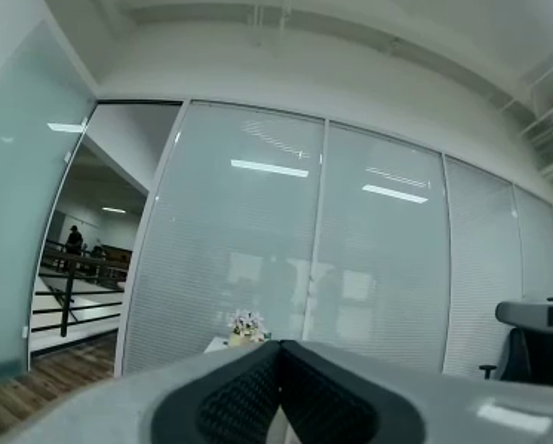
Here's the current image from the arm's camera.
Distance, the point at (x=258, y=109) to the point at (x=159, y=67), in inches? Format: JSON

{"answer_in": 41.1}

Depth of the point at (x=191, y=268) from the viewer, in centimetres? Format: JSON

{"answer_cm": 128.5}

